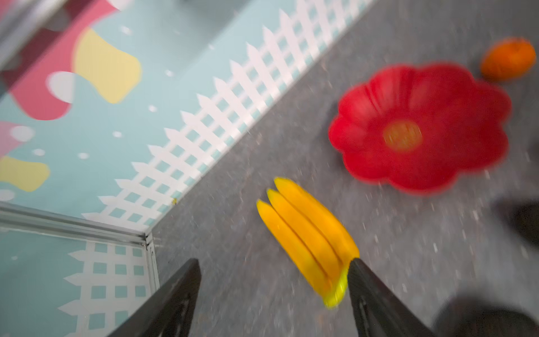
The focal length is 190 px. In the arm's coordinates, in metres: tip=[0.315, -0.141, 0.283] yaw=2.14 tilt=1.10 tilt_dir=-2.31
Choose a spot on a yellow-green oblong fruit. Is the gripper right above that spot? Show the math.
Yellow-green oblong fruit: pixel (302, 257)
Where the gripper would land: (348, 285)
Offset right in the picture ≈ -0.063 m
Offset up in the picture ≈ 0.038 m
Picture right, in the arm's axes = (cos(yaw), sin(yaw)) = (cos(2.14), sin(2.14)) = (-0.539, 0.842)
Picture up, in the arm's axes = (-sin(yaw), cos(yaw)) = (-0.842, -0.539)
Move = offset right · picture right + offset up · picture up = -0.063 · (-0.539, 0.842) + 0.038 · (-0.842, -0.539) = (0.002, -0.074) m
Goal = tip + move = (0.315, -0.141) + (0.002, -0.074) = (0.317, -0.215) m
Length of the move = √(0.002² + (-0.074)²) = 0.074 m
Lined up (within 0.02 m)? 0.074 ≥ 0.02, so no
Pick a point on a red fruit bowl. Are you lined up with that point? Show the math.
Red fruit bowl: pixel (416, 129)
Where the gripper would land: (348, 285)
Offset right in the picture ≈ 0.178 m
Offset up in the picture ≈ 0.233 m
Picture right, in the arm's axes = (cos(yaw), sin(yaw)) = (cos(2.14), sin(2.14)) = (-0.539, 0.842)
Picture up, in the arm's axes = (-sin(yaw), cos(yaw)) = (-0.842, -0.539)
Move = offset right · picture right + offset up · picture up = 0.178 · (-0.539, 0.842) + 0.233 · (-0.842, -0.539) = (-0.292, 0.024) m
Goal = tip + move = (0.315, -0.141) + (-0.292, 0.024) = (0.023, -0.117) m
Length of the move = √((-0.292)² + 0.024²) = 0.293 m
Lined up (within 0.02 m)? 0.293 ≥ 0.02, so no
